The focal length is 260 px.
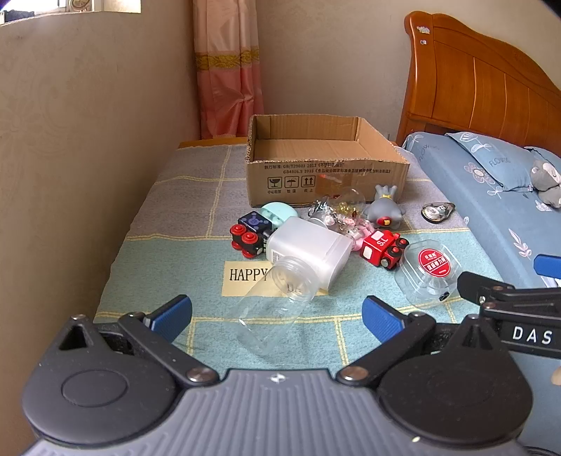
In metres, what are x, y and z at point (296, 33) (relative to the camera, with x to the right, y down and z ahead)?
(0.080, -0.892, 0.902)

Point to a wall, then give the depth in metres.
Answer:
[88, 140], 0.316 metres

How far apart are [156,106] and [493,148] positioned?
4.105ft

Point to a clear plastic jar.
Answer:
(277,302)

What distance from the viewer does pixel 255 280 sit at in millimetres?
302

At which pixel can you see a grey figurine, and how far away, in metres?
(384, 210), 0.340 metres

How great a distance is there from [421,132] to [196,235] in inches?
43.66

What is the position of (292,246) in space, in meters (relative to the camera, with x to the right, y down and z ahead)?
(0.016, 0.012, 0.285)

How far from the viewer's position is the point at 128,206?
468mm

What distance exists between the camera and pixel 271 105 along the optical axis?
1140 millimetres

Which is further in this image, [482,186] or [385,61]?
[385,61]

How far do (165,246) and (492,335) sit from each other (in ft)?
1.17

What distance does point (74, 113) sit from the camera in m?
0.27

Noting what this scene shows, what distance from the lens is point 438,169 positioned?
0.81 metres

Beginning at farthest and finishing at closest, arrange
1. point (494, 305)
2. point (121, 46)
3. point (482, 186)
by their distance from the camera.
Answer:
point (482, 186) → point (121, 46) → point (494, 305)

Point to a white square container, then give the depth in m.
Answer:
[309, 246], 0.282 m

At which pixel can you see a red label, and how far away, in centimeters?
(434, 263), 26.4 centimeters

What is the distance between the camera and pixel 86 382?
4.5 cm

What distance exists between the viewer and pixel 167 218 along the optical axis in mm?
375

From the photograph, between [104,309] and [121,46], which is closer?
[104,309]

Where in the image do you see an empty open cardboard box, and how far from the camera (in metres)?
(326, 165), 0.354 metres

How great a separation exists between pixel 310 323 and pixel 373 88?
122.3 centimetres

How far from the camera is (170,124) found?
2.160ft
